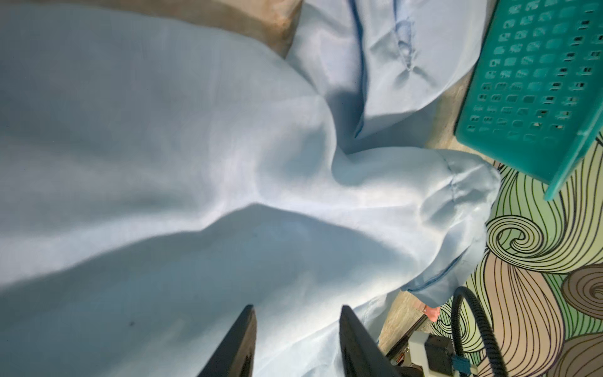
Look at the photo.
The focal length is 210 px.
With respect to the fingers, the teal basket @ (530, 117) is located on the right.
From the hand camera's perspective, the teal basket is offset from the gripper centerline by 6 centimeters up.
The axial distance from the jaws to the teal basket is 15 centimeters.
